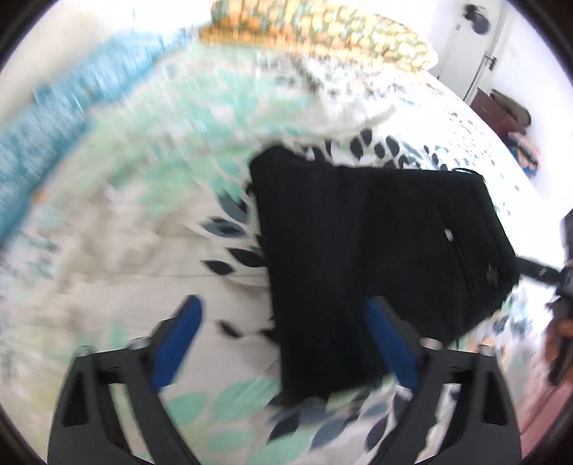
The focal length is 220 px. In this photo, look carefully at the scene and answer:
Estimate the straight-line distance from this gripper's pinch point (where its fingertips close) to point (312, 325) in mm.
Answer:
39

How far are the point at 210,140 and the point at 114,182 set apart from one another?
15.8 cm

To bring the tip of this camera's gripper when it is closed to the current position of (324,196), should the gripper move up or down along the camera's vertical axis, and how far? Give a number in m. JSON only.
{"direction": "up", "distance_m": 0.074}

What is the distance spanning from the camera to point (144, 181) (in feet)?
0.815

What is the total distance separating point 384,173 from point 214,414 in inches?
11.38

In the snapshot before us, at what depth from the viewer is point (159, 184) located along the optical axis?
247mm

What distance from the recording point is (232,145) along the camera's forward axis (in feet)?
0.969

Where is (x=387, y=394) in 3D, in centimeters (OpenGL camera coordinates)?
(8.3, -12.6, -12.9)

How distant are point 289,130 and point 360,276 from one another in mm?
257

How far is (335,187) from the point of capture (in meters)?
0.214

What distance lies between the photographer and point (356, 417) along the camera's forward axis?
124mm

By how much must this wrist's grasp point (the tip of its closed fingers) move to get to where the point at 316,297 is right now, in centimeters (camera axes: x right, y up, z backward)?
(2.4, -1.0, -2.7)

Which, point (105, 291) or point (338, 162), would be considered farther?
point (338, 162)

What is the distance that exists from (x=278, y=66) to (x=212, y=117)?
15.13 inches

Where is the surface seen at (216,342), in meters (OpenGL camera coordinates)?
(-0.055, -0.087, -0.162)

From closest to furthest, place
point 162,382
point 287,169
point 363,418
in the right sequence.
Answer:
point 162,382, point 363,418, point 287,169

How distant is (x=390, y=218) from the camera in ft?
0.649

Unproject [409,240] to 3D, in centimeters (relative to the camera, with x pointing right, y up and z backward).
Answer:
(12.0, -0.3, -18.7)

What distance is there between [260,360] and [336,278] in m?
0.090

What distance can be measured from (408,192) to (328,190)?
0.303 feet

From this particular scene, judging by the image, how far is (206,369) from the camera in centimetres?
14.8

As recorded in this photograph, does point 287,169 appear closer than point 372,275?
No

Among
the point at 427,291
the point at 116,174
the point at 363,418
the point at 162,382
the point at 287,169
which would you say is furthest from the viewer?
the point at 116,174

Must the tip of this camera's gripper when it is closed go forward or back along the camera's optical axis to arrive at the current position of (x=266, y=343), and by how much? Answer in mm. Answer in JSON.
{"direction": "forward", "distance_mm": 36}

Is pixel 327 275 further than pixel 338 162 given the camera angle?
No

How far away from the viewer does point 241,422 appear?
0.414 feet

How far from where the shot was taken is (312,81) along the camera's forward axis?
0.446 metres
